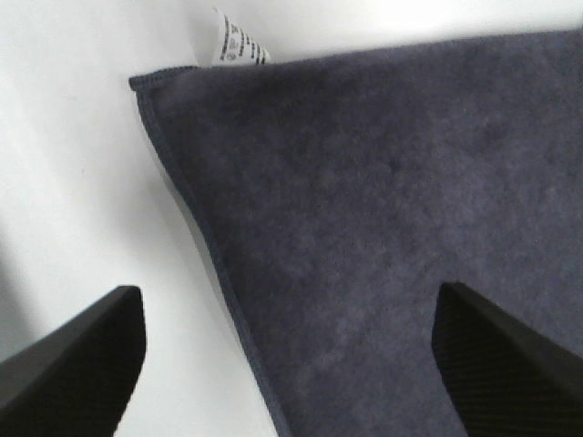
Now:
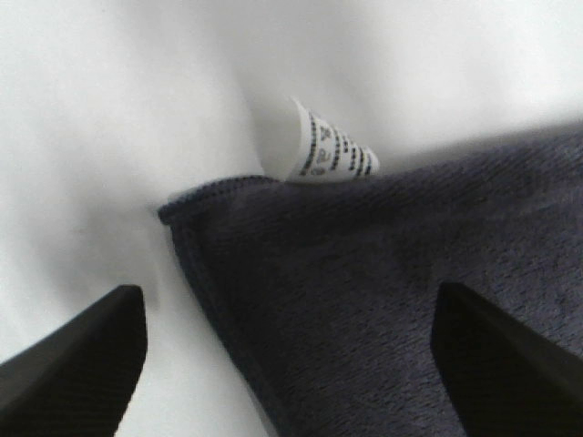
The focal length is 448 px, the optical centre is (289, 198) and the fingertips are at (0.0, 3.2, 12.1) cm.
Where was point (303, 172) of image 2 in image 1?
[221, 56]
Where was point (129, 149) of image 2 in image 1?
[104, 40]
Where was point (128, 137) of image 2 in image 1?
[104, 32]
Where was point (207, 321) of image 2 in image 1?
[161, 167]
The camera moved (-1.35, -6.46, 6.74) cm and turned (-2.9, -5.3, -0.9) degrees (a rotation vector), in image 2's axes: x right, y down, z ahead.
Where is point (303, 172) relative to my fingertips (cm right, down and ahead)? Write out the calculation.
Match in image 1: (221, 56)
Lens distortion: small
With the camera's turn undone = (221, 56) rotated by (2.9, 5.3, 0.9) degrees = (265, 31)
Disparity in y = 31 - 172 = -141 px
Pixels from centre = 31 - 198 = -167 px
Depth = (focal length * move down - pixels from centre * move ahead) / disparity = (448 * (-6.46) - (-167) * 6.74) / (-141) = (-2894.08 - (-1125.58)) / (-141) = -1768.5 / (-141) = 12.5 cm
Right of the camera = (x - centre x) * depth / focal length = (303 - 289) * 12.5 / 448 = 0.4 cm
Down from the camera = (y - centre y) * depth / focal length = (172 - 198) * 12.5 / 448 = -0.7 cm
From the fingertips = (right, down, depth) - fingertips = (0.4, -0.7, 12.5) - (0.0, 3.2, 12.1) = (0.4, -3.9, 0.4) cm
Between the fingers? no
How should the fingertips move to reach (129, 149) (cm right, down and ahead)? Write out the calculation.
Match in image 1: (104, 40)
Lens distortion: small
With the camera's turn undone = (104, 40) rotated by (2.9, 5.3, 0.9) degrees = (150, 17)
Disparity in y = 17 - 149 = -132 px
Pixels from centre = 17 - 198 = -181 px
Depth = (focal length * move down - pixels from centre * move ahead) / disparity = (448 * (-6.46) - (-181) * 6.74) / (-132) = (-2894.08 - (-1219.94)) / (-132) = -1674.14 / (-132) = 12.7 cm
Right of the camera = (x - centre x) * depth / focal length = (129 - 289) * 12.7 / 448 = -4.5 cm
Down from the camera = (y - centre y) * depth / focal length = (149 - 198) * 12.7 / 448 = -1.4 cm
From the fingertips = (right, down, depth) - fingertips = (-4.5, -1.4, 12.7) - (0.0, 3.2, 12.1) = (-4.5, -4.6, 0.6) cm
Between the fingers? no
